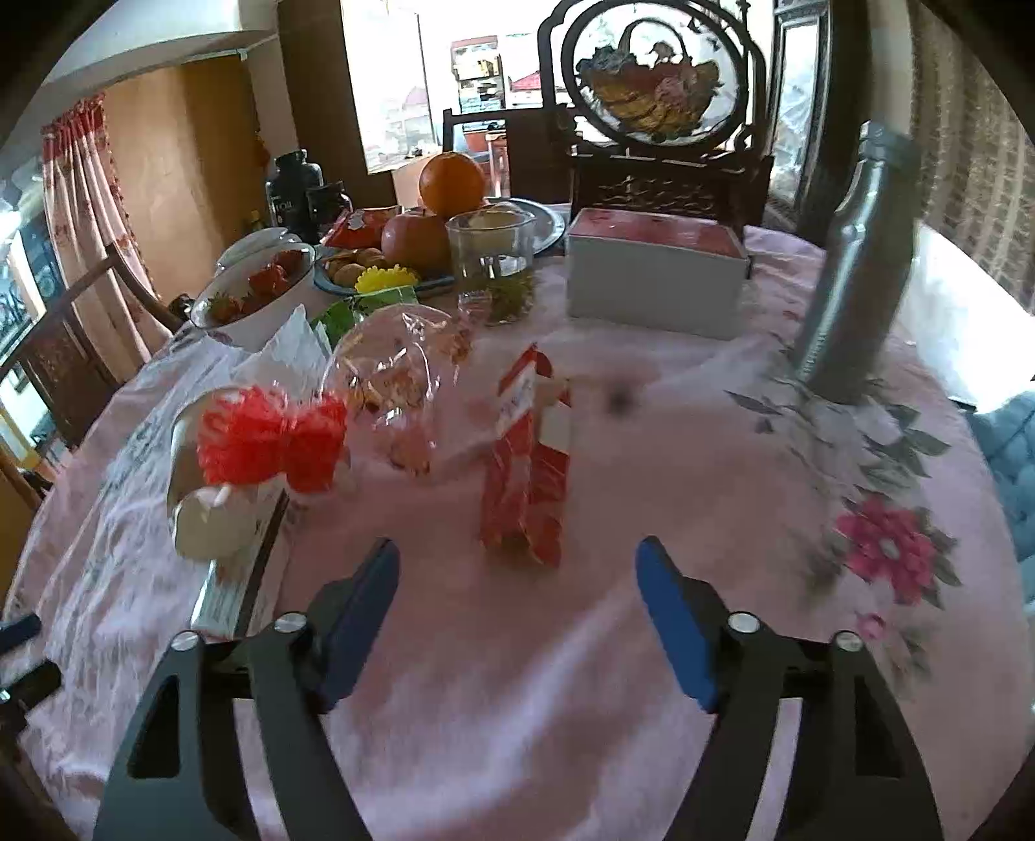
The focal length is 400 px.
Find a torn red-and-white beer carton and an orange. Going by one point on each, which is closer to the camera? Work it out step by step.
Torn red-and-white beer carton: at (526, 480), depth ~ 16.3 cm
Orange: at (451, 185), depth ~ 33.8 cm
Depths: 16.3 < 33.8
Closer: torn red-and-white beer carton
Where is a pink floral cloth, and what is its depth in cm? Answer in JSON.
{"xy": [515, 705], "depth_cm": 13.5}
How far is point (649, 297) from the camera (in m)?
0.29
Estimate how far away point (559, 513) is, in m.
0.19
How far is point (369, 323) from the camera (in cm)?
18.8
